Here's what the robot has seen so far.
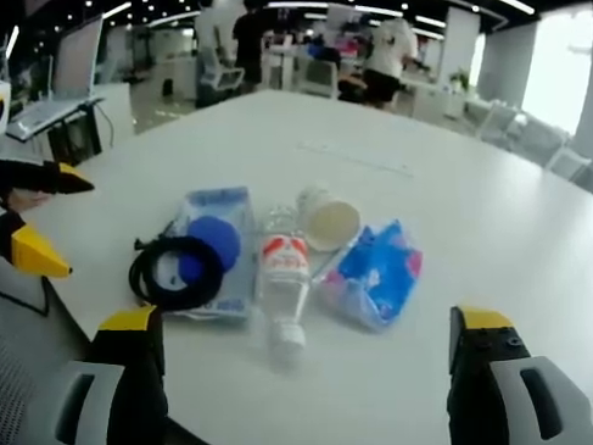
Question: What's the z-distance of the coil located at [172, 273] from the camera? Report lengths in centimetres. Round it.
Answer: 28

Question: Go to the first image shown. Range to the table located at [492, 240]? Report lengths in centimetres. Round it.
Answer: 37

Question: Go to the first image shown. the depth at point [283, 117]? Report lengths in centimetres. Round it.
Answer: 79

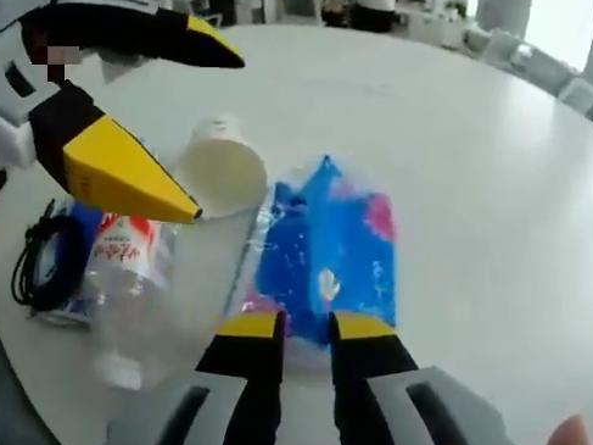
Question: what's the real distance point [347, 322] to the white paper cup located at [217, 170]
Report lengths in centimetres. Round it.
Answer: 14

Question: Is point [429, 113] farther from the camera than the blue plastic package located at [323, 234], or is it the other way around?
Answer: point [429, 113]

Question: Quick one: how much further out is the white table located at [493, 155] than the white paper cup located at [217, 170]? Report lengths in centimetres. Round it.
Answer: 8

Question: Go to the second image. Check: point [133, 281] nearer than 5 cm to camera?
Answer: No.

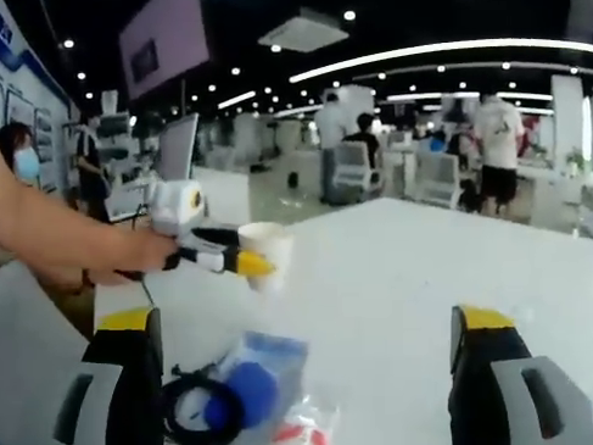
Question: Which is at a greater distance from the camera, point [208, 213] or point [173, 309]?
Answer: point [208, 213]

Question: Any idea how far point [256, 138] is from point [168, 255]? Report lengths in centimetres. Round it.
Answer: 504

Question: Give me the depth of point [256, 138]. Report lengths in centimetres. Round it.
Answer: 501

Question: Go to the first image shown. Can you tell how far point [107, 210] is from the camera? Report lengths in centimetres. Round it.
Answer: 36

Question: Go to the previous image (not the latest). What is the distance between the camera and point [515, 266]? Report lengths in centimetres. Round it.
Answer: 17

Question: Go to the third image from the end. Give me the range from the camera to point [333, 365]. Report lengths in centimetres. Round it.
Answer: 22

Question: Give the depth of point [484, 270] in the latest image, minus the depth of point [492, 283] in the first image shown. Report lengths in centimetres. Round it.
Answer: 19

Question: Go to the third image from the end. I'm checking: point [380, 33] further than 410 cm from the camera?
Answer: No.

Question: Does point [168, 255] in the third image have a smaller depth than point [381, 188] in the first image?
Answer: Yes.

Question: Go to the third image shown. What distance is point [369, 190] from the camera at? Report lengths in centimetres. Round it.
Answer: 297

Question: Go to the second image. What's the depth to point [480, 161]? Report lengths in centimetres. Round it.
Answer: 25

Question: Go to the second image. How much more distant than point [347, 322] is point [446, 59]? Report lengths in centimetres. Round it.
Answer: 48

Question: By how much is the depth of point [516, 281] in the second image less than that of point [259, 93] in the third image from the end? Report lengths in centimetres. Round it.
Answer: 95

